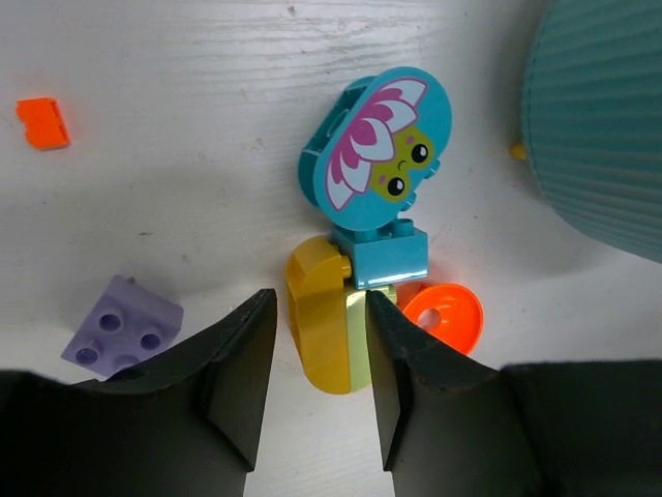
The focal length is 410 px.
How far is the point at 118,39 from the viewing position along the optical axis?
14.1cm

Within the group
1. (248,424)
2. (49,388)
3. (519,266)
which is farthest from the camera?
(519,266)

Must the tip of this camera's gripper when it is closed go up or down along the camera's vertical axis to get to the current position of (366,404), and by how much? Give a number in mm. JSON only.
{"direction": "down", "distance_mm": 65}

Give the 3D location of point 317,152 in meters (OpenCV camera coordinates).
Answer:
(-0.006, -0.038, 0.150)

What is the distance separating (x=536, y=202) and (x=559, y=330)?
3.34 inches

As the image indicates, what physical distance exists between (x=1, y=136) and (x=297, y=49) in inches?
4.36

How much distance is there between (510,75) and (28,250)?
21.6 centimetres

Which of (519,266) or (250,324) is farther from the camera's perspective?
(519,266)

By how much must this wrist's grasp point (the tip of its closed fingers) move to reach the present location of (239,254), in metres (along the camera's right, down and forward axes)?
(-0.035, -0.016, 0.026)

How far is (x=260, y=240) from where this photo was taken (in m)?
0.176

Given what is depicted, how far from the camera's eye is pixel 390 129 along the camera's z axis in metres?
0.145

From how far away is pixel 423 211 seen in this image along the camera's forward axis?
19.3 cm

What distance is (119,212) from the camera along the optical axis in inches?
6.22

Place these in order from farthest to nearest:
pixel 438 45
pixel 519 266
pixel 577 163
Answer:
pixel 519 266 > pixel 438 45 > pixel 577 163

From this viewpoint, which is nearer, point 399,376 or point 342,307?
point 399,376

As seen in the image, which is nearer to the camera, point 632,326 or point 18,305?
point 18,305

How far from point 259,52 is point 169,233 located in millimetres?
80

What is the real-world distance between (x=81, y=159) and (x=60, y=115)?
0.016 meters

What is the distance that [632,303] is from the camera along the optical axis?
0.251 metres

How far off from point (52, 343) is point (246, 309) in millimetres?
103

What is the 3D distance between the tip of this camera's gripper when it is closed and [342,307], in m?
0.018

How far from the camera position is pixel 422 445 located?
0.058m

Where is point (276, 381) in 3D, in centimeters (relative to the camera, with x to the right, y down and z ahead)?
(-2.8, 6.3, 20.0)

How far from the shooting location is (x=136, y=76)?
5.75 inches

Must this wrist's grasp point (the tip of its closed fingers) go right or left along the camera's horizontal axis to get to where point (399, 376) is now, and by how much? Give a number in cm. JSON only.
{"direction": "right", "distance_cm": 1.8}

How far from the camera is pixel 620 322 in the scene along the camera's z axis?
254 mm

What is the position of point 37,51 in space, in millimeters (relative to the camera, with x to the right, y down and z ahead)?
(-101, -69, 136)
